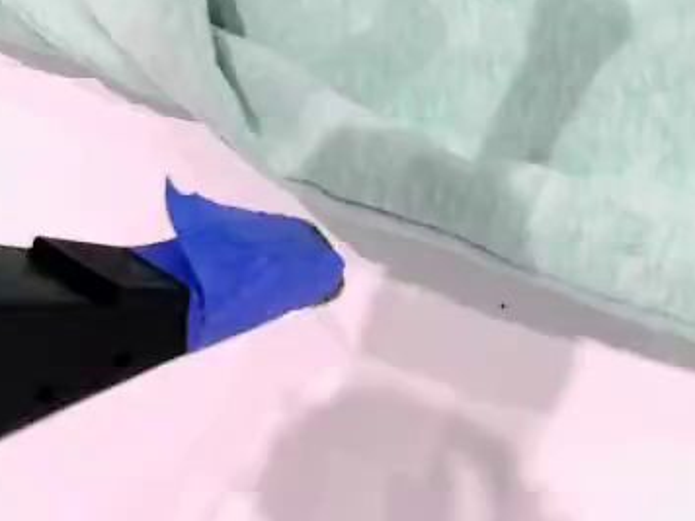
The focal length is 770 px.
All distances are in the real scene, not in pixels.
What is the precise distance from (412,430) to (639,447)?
4.3 centimetres

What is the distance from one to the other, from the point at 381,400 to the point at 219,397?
0.045m

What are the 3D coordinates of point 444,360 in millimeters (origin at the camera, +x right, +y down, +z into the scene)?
(19, 19, 146)

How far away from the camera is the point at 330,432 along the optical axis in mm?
158

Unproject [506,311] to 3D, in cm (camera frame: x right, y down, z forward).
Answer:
(2.9, 0.9, 14.0)

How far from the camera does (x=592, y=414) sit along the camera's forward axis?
12.7cm

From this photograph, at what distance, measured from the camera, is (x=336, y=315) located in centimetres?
16.3

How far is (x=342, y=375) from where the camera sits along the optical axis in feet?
0.524

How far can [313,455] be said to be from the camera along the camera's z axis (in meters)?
0.160

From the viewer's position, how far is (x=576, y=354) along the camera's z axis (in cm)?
13.1

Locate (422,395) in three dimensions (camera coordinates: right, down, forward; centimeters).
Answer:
(1.5, 2.6, 14.7)

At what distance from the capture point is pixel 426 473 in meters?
0.143

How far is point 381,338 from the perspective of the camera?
15.6cm

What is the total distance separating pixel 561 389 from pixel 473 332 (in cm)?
2.0

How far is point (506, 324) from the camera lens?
14.0cm

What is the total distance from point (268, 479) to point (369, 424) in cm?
2.9
